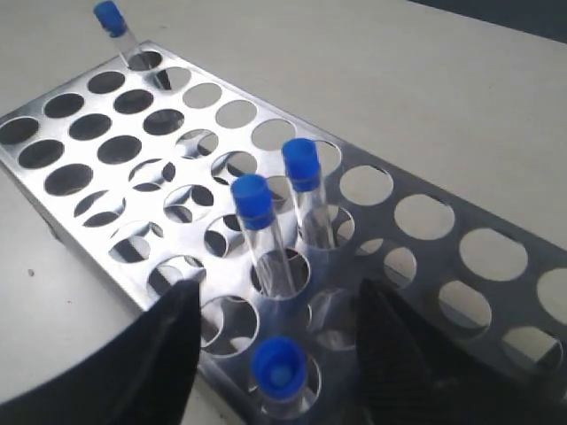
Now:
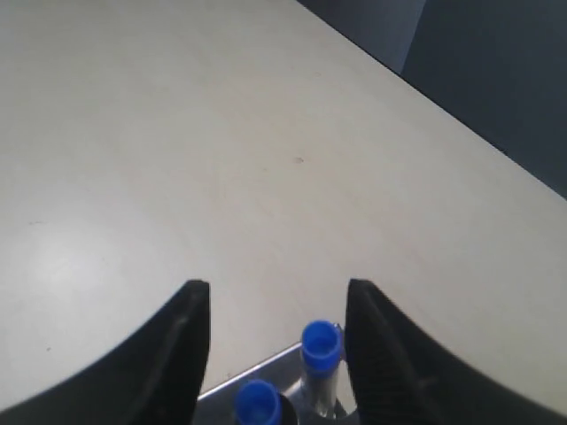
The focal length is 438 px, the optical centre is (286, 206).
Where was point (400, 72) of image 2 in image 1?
out of view
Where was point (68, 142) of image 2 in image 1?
out of view
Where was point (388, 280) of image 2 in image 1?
[241, 71]
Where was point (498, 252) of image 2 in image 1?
[323, 33]
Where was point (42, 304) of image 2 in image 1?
out of view
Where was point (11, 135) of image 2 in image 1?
out of view
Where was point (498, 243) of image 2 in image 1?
[323, 28]
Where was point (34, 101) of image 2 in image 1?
out of view
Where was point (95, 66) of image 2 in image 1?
out of view
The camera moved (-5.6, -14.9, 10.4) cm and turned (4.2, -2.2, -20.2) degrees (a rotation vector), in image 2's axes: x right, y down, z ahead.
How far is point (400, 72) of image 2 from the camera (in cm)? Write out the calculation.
Match in image 1: out of view, so can't triangulate
Depth by eye ≈ 94.4 cm
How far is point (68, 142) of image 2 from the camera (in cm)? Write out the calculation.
Match in image 1: out of view, so can't triangulate
Depth by eye ≈ 35.5 cm
